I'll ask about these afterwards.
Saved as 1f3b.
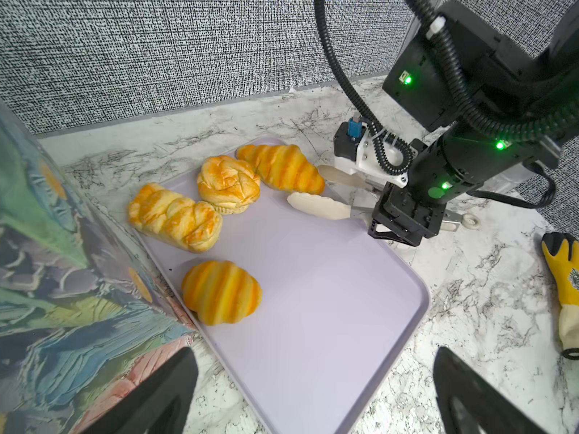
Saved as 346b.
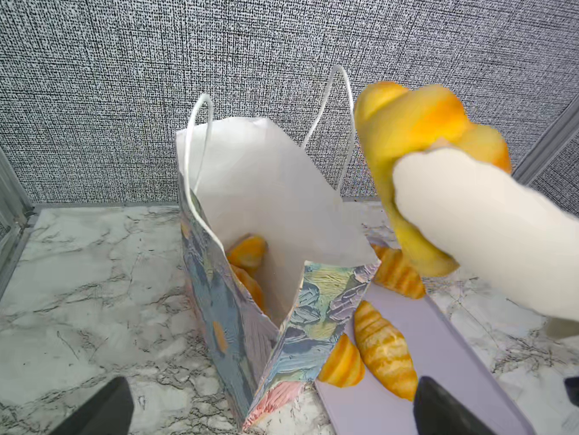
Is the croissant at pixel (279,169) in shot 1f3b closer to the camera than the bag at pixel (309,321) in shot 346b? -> No.
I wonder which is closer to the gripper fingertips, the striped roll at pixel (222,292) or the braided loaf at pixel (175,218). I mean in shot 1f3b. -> The striped roll.
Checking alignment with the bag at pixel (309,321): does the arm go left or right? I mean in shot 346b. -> Right.
